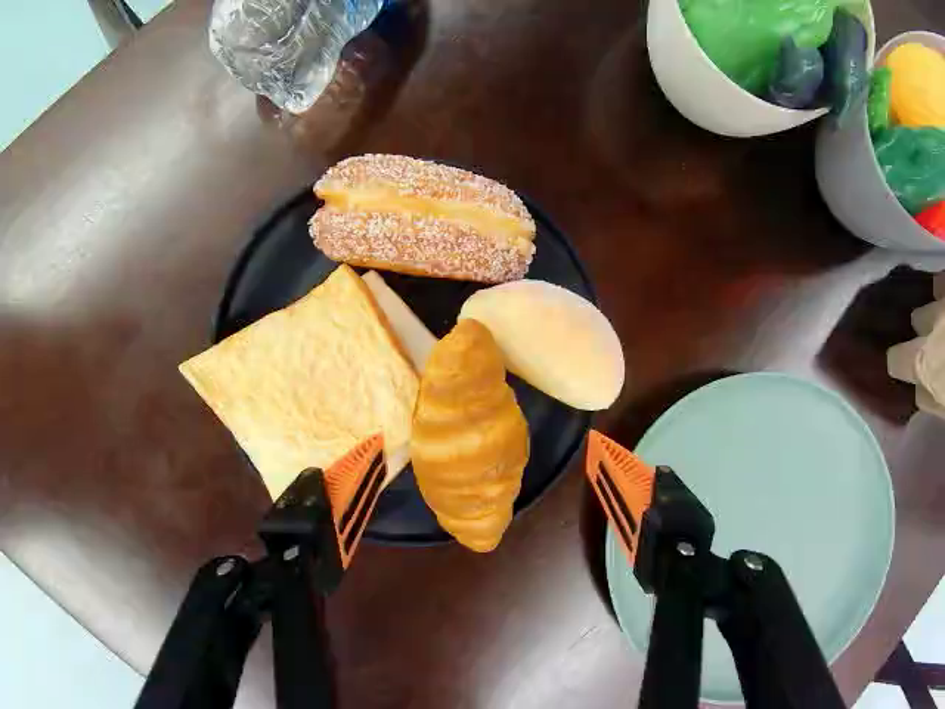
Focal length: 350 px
Query: Imagine showing someone this image flipped left-to-right; which object would they see farther right, the smooth roll or the sugared bun?
Result: the sugared bun
Query: Suppose wrapping paper unrolled sideways across the frame reached the smooth roll first and the sugared bun second. Which edge, left or right, did it start at?
Result: right
